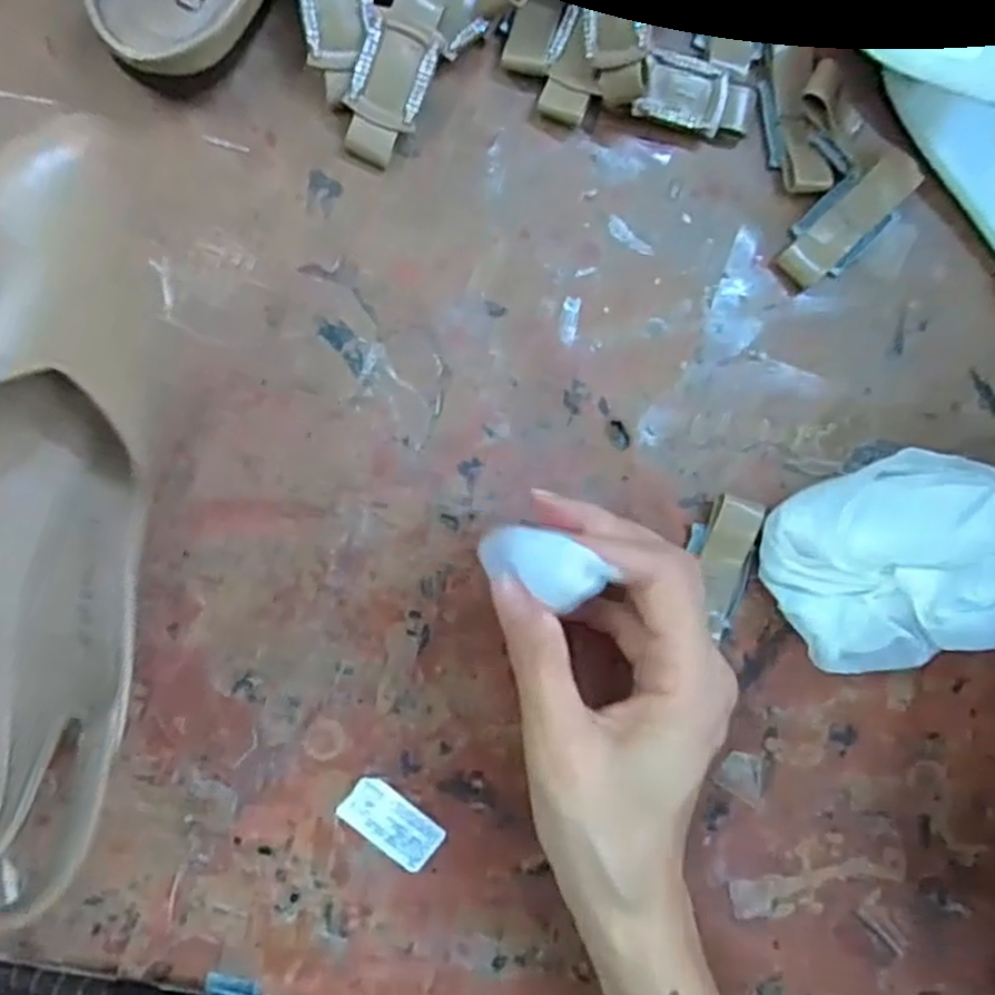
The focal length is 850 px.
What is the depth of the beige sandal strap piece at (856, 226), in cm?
36.0
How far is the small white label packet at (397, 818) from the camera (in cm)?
32.9
